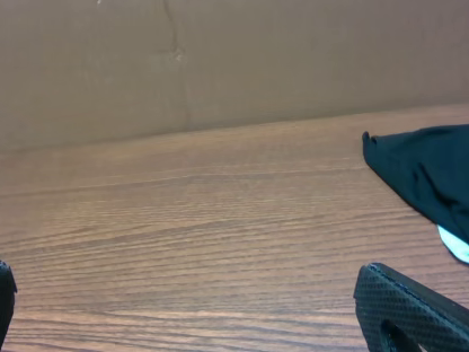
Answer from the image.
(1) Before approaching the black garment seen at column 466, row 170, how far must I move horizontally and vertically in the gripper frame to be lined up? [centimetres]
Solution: Right by 29.1 cm; down by 10.7 cm.
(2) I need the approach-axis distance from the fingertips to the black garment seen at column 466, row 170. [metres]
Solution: 0.262 m.
